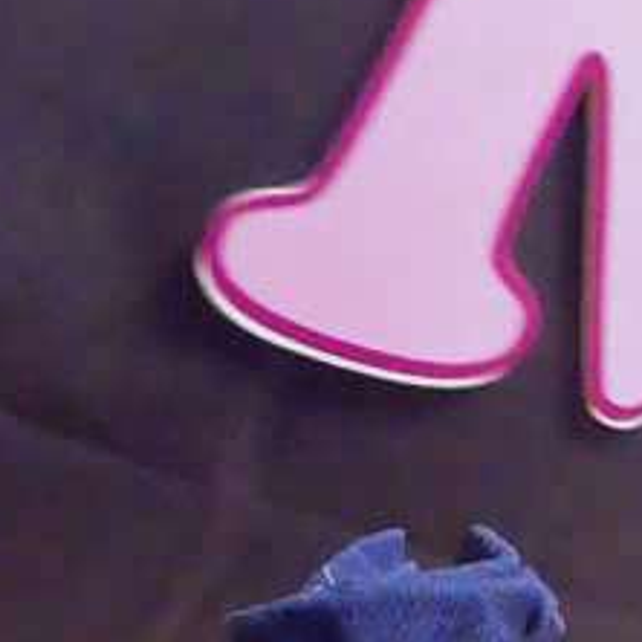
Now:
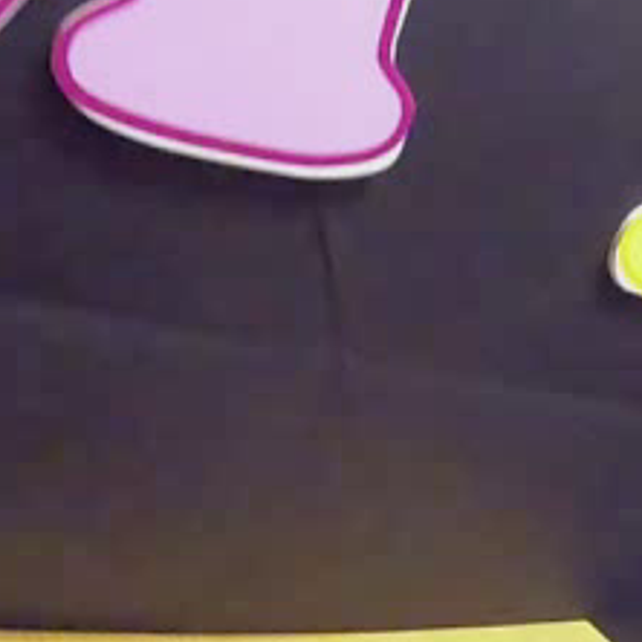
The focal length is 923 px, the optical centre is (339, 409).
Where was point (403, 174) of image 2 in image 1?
out of view
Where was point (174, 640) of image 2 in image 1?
out of view
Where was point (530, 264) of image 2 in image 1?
out of view
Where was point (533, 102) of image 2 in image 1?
out of view
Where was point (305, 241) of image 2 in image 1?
out of view
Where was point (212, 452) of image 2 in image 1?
out of view
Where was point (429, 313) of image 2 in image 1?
out of view
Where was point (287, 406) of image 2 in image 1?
out of view
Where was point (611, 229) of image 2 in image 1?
out of view
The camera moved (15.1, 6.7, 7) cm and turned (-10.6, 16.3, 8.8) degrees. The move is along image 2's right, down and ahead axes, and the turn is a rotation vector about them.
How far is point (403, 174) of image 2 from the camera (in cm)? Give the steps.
Match in image 1: out of view, so can't triangulate
Estimated depth: about 41.5 cm
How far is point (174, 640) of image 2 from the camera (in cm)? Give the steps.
Match in image 1: out of view, so can't triangulate
Estimated depth: about 61.4 cm
